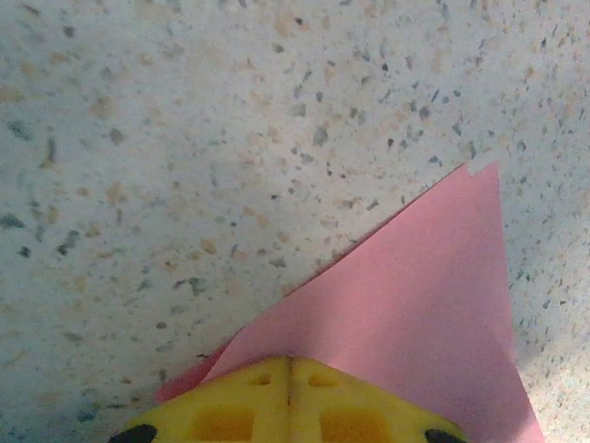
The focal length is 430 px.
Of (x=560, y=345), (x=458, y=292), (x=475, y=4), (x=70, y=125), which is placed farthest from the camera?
(x=560, y=345)

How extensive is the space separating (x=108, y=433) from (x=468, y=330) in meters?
0.102

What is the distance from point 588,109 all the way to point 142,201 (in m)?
0.140

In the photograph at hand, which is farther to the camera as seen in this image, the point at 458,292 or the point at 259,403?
the point at 458,292

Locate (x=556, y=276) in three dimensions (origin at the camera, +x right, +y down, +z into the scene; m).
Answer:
(0.092, 0.019, 0.153)

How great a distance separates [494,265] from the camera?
12.9cm

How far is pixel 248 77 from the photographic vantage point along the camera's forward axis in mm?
73

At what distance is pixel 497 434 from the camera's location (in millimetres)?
161

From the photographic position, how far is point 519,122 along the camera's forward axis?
0.390 ft

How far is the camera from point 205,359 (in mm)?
81

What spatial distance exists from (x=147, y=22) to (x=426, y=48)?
6.0 cm

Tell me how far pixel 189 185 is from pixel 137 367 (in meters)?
0.033

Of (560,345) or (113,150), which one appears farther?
(560,345)

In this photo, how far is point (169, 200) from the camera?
0.070 metres

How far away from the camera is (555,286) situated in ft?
0.506

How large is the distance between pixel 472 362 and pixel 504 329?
1.6 centimetres

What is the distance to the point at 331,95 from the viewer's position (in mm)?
83

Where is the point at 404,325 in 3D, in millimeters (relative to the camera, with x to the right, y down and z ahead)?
(28, 27, 112)

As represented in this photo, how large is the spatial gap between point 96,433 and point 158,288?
0.028m

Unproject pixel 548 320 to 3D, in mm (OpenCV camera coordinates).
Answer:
(93, 36, 158)

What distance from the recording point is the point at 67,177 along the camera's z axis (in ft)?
0.201

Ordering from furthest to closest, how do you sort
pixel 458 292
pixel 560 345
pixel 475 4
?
pixel 560 345, pixel 458 292, pixel 475 4
